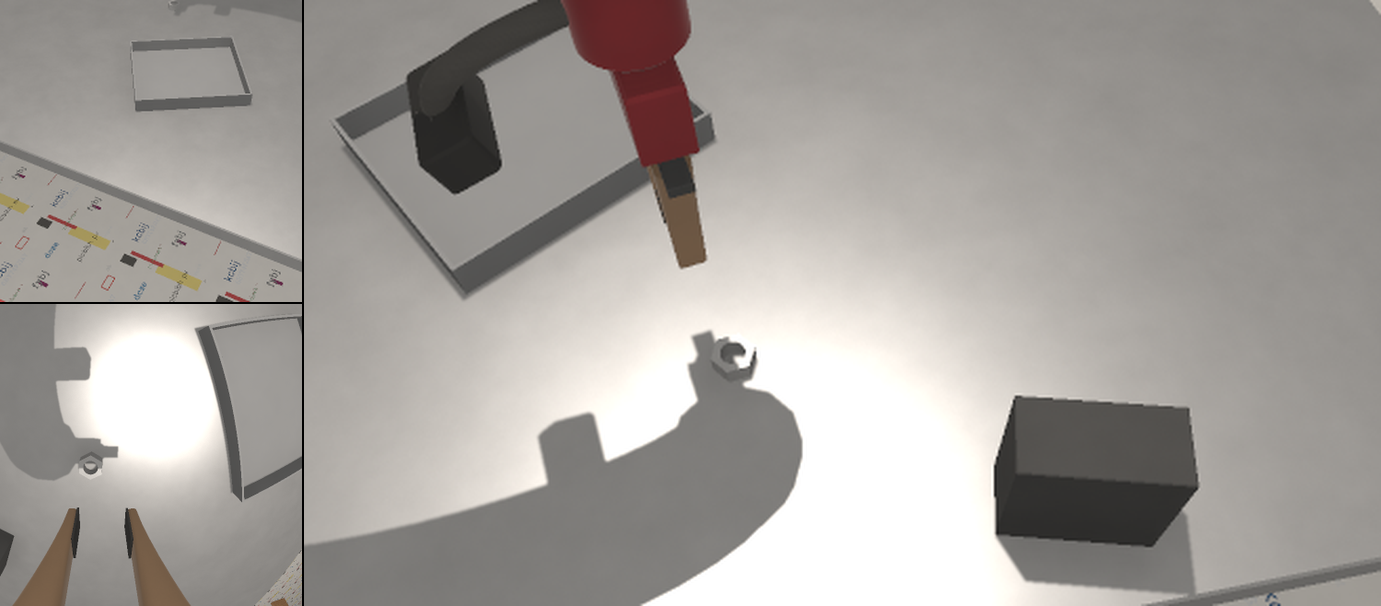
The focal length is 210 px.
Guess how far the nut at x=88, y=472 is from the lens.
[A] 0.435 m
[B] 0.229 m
B
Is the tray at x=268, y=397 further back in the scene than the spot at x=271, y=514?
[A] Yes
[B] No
B
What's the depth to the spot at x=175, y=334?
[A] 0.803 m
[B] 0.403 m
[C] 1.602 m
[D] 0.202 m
D
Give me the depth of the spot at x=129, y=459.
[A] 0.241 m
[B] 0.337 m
A
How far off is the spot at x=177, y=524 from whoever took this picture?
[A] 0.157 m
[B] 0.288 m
B
